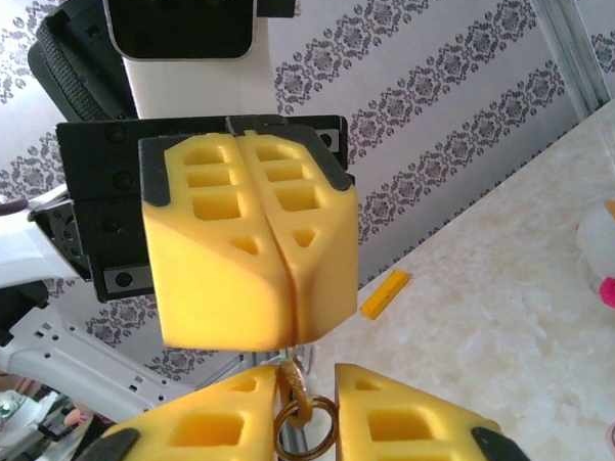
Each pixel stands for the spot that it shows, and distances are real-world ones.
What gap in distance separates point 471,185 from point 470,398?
0.452m

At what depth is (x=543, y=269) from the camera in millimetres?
489

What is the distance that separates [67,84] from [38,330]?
0.967ft

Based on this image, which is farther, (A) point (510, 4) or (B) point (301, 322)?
(A) point (510, 4)

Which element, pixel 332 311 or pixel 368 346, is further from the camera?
pixel 368 346

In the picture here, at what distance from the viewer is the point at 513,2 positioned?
67.5 cm

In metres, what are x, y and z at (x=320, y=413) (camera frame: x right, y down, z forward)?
(0.017, 0.241, 0.526)

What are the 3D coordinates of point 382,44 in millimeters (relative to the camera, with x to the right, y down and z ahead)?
(122, -305, 660)

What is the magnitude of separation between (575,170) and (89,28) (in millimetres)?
649

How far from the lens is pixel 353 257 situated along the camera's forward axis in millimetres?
95

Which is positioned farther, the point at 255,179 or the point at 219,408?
the point at 255,179

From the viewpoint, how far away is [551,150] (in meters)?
0.677

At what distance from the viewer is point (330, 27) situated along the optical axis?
63.8 centimetres

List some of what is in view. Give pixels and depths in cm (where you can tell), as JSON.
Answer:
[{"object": "padlock", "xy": [292, 378], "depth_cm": 8.9}, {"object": "thin ring", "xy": [305, 432]}]

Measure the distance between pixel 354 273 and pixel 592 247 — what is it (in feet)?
1.288

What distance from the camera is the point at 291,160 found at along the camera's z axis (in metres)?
0.109

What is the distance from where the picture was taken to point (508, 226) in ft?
1.942

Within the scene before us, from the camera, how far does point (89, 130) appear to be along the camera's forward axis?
0.122 metres
